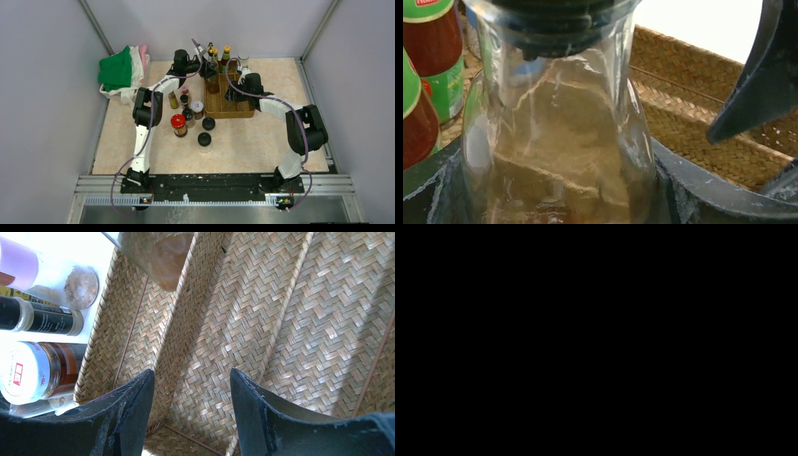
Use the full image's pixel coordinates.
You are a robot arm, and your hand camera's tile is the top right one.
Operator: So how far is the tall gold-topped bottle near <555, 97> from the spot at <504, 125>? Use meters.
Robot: about 0.015m
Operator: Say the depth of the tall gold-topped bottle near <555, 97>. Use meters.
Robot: about 0.076m
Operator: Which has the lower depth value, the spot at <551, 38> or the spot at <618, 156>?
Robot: the spot at <551, 38>
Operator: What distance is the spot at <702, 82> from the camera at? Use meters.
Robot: about 0.370m
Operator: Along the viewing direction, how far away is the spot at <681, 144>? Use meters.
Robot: about 0.320m
